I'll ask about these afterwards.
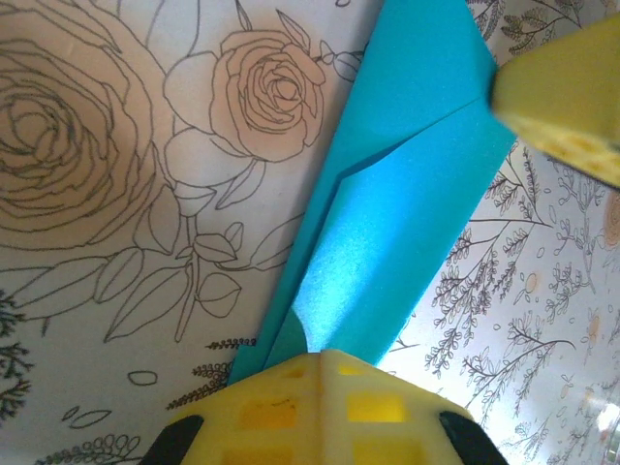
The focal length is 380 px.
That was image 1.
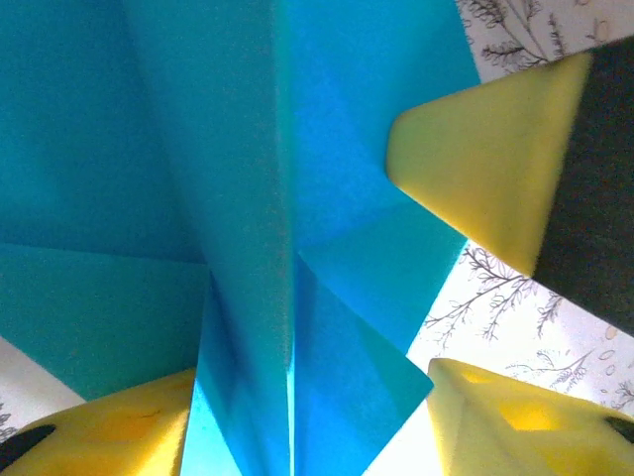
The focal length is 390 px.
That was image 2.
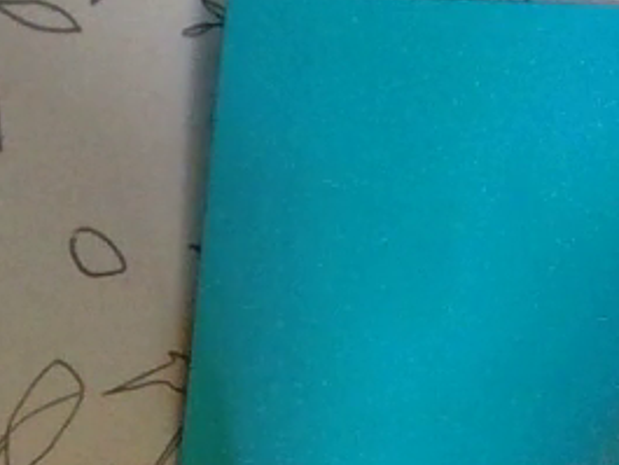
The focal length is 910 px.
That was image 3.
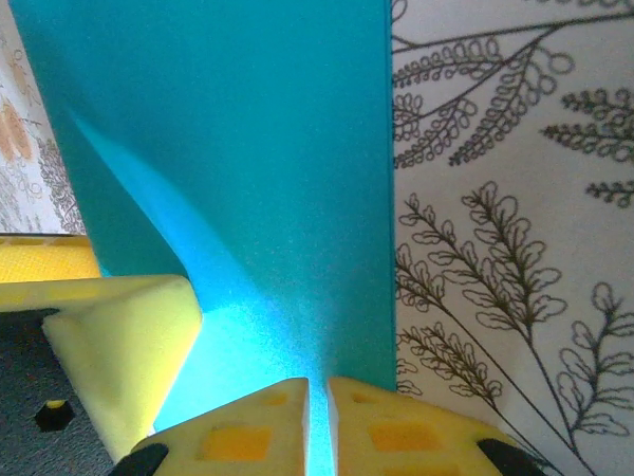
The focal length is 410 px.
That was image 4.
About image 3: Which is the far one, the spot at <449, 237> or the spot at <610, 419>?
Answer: the spot at <610, 419>
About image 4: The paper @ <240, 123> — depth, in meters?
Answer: Approximately 0.078 m.
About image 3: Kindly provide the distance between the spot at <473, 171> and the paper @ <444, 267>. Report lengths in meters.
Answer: Best guess: 0.012 m.
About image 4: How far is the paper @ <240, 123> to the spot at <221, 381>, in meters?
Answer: About 0.077 m.
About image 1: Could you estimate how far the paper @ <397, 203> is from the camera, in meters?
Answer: Close to 0.099 m.
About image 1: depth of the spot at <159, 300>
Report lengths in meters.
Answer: Somewhere near 0.071 m.
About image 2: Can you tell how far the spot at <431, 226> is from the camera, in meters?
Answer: Maybe 0.096 m.
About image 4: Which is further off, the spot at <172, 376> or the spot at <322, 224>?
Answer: The farther one is the spot at <172, 376>.
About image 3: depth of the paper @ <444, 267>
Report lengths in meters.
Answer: I'd say 0.109 m.
